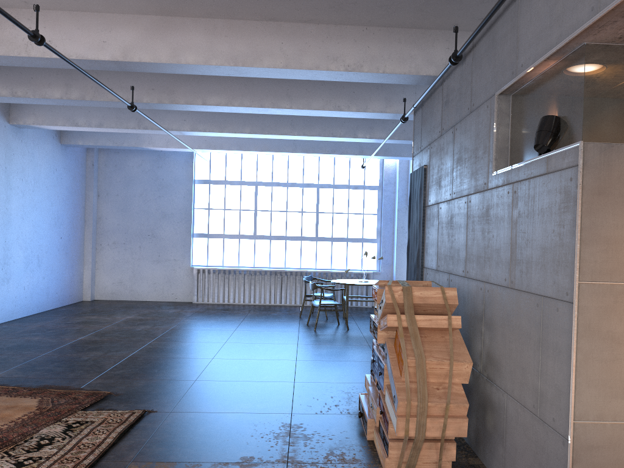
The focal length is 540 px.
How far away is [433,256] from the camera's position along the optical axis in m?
5.73

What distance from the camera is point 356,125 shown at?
9.74 m

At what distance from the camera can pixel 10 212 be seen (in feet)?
31.3

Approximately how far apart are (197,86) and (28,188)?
15.4 feet

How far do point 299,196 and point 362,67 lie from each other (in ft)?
24.9

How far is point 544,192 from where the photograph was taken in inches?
122

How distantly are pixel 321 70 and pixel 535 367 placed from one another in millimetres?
4031

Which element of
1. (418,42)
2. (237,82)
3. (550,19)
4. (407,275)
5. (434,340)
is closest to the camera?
(550,19)

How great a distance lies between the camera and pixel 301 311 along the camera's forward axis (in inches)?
441

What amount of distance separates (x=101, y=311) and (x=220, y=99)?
5.80 metres

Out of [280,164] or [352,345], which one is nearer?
[352,345]

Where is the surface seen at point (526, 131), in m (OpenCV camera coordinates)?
(1.29, -0.77, 3.63)

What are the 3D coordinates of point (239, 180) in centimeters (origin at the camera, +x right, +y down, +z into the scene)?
(-235, -160, 1329)

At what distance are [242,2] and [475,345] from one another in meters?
3.98

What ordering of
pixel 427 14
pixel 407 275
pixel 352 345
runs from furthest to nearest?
1. pixel 352 345
2. pixel 407 275
3. pixel 427 14

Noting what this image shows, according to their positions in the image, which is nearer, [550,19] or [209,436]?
[550,19]

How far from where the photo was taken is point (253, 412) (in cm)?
497

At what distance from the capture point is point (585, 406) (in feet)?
8.89

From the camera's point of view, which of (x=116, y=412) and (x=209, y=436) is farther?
(x=116, y=412)

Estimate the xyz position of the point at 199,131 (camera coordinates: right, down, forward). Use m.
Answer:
(-2.41, -2.04, 9.60)

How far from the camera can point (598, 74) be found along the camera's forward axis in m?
2.90

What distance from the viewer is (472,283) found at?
172 inches

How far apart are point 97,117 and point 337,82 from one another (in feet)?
15.0
